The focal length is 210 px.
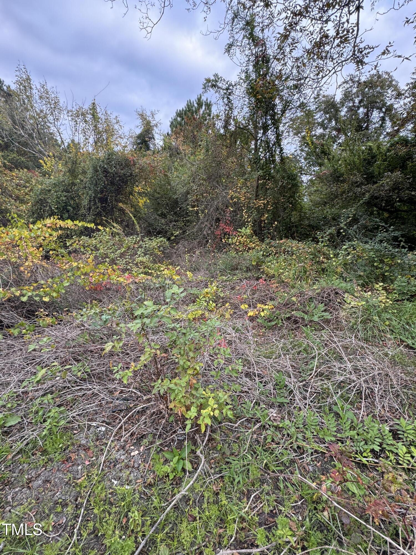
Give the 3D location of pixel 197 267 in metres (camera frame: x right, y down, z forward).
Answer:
(-0.23, -0.21, 4.48)

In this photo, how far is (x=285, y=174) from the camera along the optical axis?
16.6 feet

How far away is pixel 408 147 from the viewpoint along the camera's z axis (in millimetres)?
4582

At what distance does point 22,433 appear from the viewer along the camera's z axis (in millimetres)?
1364

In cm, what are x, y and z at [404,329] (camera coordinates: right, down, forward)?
(208, 55, 221)

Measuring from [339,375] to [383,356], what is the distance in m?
0.48

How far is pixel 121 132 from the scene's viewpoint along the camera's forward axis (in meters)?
8.45

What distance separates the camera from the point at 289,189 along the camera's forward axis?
518cm

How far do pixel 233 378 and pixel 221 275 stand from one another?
2.38 metres

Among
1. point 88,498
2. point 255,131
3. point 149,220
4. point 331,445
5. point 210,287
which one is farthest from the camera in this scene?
point 149,220

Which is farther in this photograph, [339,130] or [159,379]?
[339,130]

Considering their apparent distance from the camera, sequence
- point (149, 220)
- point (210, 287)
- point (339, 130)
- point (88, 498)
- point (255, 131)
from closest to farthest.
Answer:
point (88, 498)
point (210, 287)
point (255, 131)
point (149, 220)
point (339, 130)

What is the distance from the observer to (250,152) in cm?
544

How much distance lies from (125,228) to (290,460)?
6441mm

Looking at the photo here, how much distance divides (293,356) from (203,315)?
3.47 feet

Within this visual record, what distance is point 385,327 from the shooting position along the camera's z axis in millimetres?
2197

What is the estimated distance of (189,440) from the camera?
4.48 ft

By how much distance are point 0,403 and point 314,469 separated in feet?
6.97

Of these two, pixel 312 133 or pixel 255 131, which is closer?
pixel 255 131

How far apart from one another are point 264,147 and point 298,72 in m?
2.26

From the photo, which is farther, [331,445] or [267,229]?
[267,229]

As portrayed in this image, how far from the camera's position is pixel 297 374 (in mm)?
1844

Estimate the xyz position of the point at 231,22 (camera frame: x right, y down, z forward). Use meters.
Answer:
(0.30, -3.24, 2.67)
